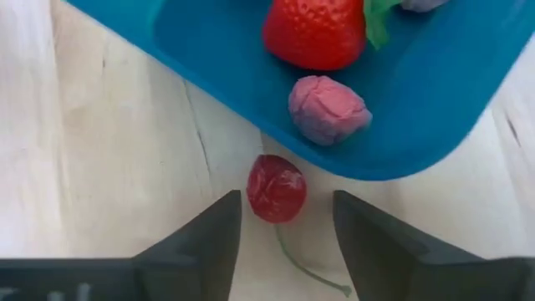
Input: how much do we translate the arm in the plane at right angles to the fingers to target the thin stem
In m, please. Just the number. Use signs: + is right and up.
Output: +0.021, -0.035
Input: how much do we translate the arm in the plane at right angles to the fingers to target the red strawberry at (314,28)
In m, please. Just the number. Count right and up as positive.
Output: +0.006, +0.063
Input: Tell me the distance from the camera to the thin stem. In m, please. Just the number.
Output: 0.109
